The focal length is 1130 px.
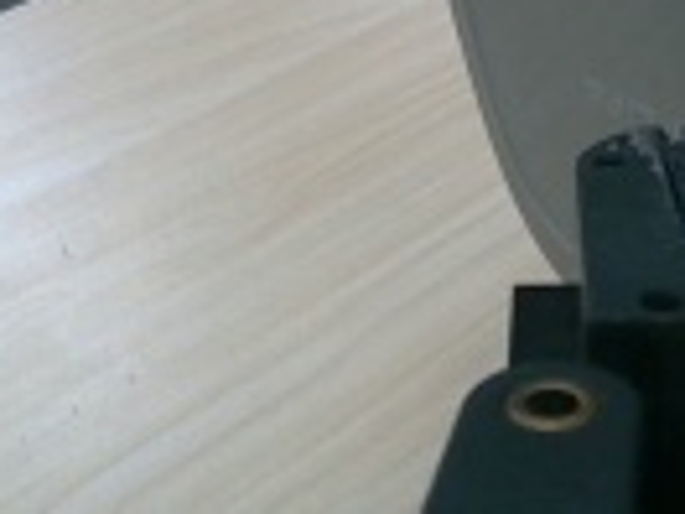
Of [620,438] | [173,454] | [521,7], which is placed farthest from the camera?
[173,454]

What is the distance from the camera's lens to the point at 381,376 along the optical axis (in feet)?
0.933

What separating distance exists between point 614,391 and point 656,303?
0.011 m

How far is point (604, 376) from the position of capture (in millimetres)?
72

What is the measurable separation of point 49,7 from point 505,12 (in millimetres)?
362

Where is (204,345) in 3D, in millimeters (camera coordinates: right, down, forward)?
(-33, 22, 306)

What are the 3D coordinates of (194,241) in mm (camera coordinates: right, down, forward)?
(-40, -5, 336)

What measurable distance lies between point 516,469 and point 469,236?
24.6 cm

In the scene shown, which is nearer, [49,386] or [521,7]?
[521,7]

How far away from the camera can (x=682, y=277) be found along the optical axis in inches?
3.15

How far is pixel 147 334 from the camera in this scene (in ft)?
1.027

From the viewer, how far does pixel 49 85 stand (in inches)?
16.24

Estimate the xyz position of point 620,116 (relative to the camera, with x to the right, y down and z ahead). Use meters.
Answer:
(0.026, -0.013, 0.102)

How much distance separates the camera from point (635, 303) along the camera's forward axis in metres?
0.078

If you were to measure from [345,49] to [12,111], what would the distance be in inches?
4.40

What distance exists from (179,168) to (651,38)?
0.887 feet

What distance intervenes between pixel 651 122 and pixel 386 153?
247 millimetres

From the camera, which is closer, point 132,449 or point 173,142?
point 132,449

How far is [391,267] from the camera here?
0.310 metres

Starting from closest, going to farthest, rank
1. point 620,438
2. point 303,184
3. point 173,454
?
point 620,438
point 173,454
point 303,184

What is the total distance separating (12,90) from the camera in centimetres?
41.3

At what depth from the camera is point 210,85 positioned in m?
0.392
